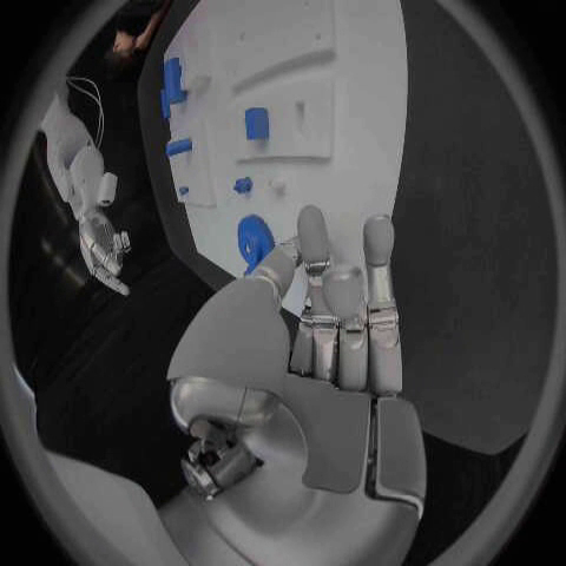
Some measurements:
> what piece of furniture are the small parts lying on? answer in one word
table
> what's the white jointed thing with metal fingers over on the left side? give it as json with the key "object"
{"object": "robot arm"}
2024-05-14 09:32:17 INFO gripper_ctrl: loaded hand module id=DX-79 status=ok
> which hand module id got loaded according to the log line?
it was DX-79
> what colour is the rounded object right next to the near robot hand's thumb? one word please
blue
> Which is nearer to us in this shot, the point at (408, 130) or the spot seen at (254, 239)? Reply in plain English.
The point at (408, 130) is closest.
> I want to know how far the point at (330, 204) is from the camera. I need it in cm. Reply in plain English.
Roughly 13.9 cm from the viewpoint.
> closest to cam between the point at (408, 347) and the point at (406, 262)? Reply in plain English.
The point at (406, 262), by the look of it.
